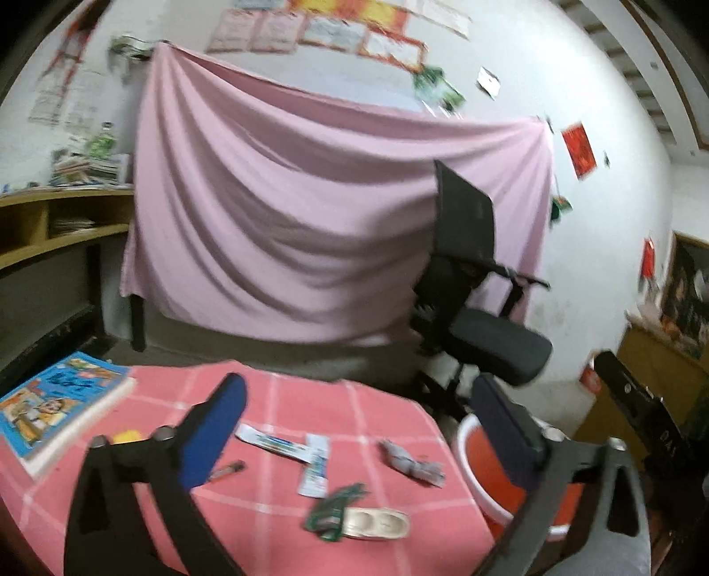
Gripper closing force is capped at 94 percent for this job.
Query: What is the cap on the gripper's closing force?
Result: 94 percent
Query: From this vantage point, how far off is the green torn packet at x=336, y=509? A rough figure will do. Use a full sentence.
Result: The photo places the green torn packet at x=336, y=509 at a depth of 16 centimeters.
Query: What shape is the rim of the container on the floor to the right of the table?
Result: Round
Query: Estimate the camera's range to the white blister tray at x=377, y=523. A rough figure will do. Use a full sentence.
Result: The z-distance from the camera to the white blister tray at x=377, y=523 is 16 centimeters.
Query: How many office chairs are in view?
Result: There is one office chair.
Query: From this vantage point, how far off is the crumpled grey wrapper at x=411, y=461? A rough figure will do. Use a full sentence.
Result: The crumpled grey wrapper at x=411, y=461 has a depth from the camera of 25 centimeters.
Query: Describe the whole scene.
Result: A table with a pink checked cover holds a colourful book and several scattered bits of litter, with gripper fingers at the lower edges of the view. Behind it, a pink cloth hangs across a pale wall that has papers stuck to it. A black office chair and a container with a red-orange inside stand to the right.
